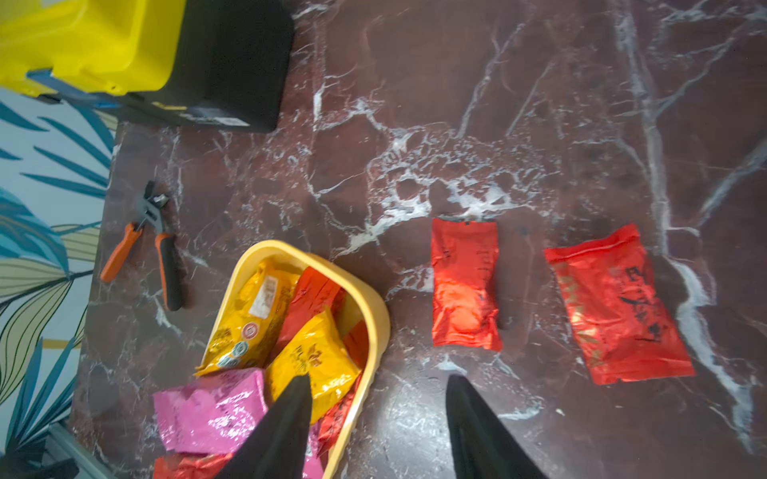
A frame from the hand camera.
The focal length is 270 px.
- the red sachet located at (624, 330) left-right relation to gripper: right
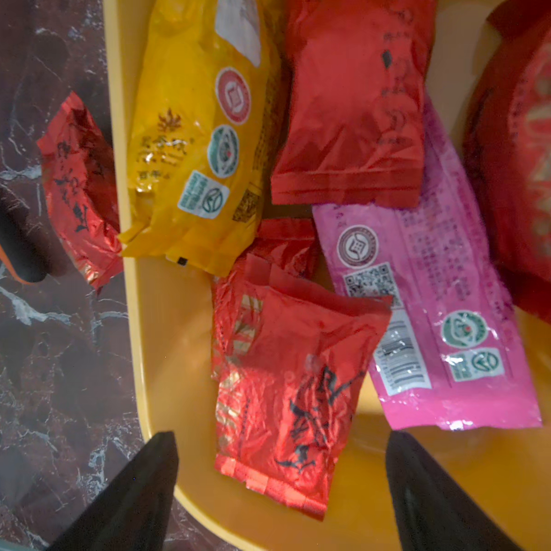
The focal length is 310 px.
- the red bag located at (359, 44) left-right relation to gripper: right
